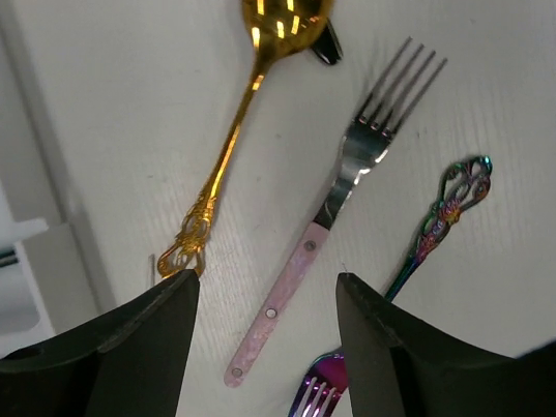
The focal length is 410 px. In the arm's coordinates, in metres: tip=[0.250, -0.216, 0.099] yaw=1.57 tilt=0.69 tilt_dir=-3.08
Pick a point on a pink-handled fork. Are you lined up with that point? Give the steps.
Pink-handled fork: at (332, 203)
Going straight down, the gripper lands at: (280, 237)
Error right in the image ≈ 0.028 m
Error up in the image ≈ 0.020 m
Image right, in the arm's axes = (cos(yaw), sin(yaw)) = (cos(1.57), sin(1.57)) = (0.001, 1.000)
Image up, in the arm's axes = (-sin(yaw), cos(yaw)) = (-1.000, 0.001)
Move = error right × image right + error up × image up = 0.028 × (0.001, 1.000) + 0.020 × (-1.000, 0.001) = (-0.020, 0.028) m
Target = tip + move = (0.250, -0.216) + (-0.020, 0.028) = (0.230, -0.188) m
Distance to move = √((-0.020)² + 0.028²) = 0.034 m
Lined up (within 0.02 m)? 0.034 ≥ 0.02, so no
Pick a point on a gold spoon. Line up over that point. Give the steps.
Gold spoon: at (244, 115)
Going straight down, the gripper lands at: (280, 237)
Error right in the image ≈ -0.018 m
Error up in the image ≈ 0.065 m
Image right, in the arm's axes = (cos(yaw), sin(yaw)) = (cos(1.57), sin(1.57)) = (0.001, 1.000)
Image up, in the arm's axes = (-sin(yaw), cos(yaw)) = (-1.000, 0.001)
Move = error right × image right + error up × image up = -0.018 × (0.001, 1.000) + 0.065 × (-1.000, 0.001) = (-0.065, -0.018) m
Target = tip + move = (0.250, -0.216) + (-0.065, -0.018) = (0.185, -0.234) m
Distance to move = √((-0.065)² + (-0.018)²) = 0.067 m
Lined up already (within 0.02 m)? 0.067 ≥ 0.02, so no
